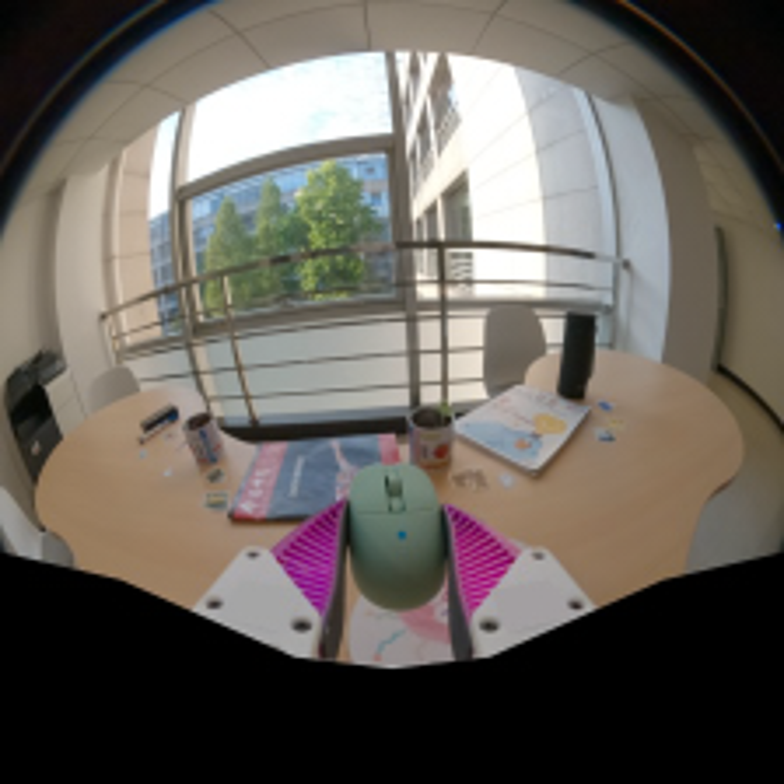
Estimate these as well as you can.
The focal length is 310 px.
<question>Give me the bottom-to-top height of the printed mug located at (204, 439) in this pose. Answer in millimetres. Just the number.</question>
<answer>83</answer>
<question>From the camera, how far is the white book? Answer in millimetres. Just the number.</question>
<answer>552</answer>
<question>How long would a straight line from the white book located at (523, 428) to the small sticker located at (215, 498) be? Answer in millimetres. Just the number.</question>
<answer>576</answer>
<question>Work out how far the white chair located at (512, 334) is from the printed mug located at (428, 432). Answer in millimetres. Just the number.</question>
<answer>1101</answer>
